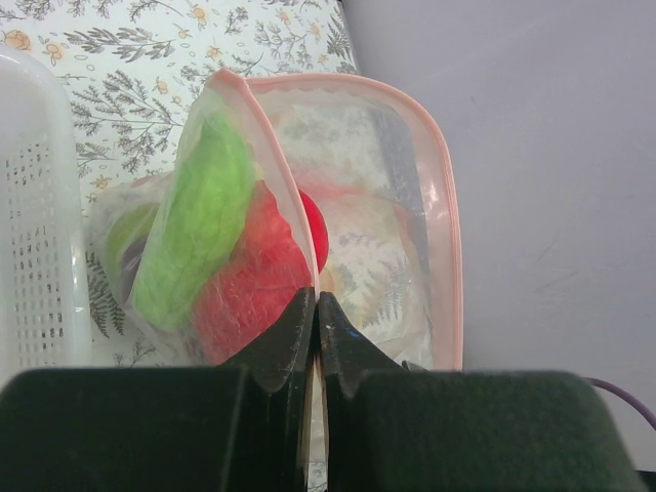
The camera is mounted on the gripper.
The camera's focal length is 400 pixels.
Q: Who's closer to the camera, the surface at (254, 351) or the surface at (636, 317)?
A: The surface at (254, 351)
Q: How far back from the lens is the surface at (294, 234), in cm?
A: 14.6 centimeters
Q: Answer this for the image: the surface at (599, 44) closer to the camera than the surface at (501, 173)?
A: Yes
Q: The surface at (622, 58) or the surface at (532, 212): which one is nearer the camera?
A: The surface at (622, 58)
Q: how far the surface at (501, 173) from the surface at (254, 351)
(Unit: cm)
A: 58.5 centimeters
